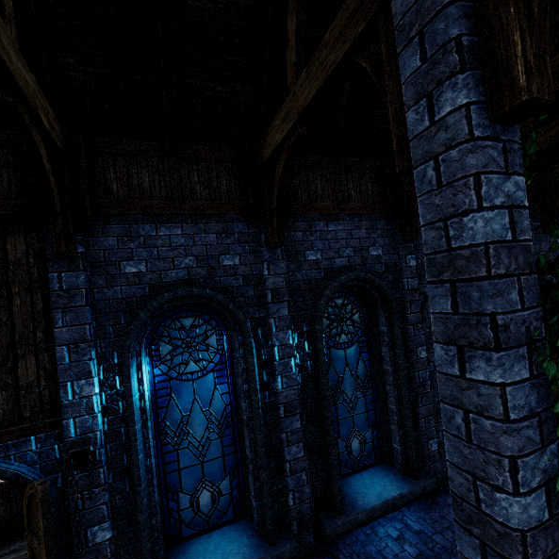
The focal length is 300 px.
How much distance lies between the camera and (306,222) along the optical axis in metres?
5.59

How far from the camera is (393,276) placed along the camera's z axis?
6.24 m

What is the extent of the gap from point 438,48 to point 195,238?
3856 mm

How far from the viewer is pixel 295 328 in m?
5.33

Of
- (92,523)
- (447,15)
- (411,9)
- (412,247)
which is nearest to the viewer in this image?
(447,15)

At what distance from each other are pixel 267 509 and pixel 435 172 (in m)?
5.18

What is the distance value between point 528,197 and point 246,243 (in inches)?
315

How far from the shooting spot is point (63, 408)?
396 centimetres

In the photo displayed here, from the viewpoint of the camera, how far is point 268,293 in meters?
5.13

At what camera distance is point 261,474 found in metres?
4.66

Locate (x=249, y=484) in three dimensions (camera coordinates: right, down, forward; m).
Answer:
(-0.52, 3.51, 5.10)

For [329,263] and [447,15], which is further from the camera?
[329,263]

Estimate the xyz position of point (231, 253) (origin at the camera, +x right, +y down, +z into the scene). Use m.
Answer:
(-0.80, -0.43, 5.03)

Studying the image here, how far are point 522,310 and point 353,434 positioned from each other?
5.25 metres

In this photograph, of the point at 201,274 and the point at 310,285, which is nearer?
the point at 201,274

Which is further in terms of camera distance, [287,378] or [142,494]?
[287,378]

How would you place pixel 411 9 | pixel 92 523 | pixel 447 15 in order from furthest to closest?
1. pixel 92 523
2. pixel 411 9
3. pixel 447 15

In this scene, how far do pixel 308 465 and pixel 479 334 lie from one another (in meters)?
4.62

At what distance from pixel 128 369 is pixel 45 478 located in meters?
1.74

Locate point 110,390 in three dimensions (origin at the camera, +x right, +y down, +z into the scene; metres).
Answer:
(-2.37, 1.57, 4.23)

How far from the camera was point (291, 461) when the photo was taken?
16.5 ft

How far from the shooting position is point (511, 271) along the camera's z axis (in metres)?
1.70

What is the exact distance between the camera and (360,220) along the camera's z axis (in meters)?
6.04
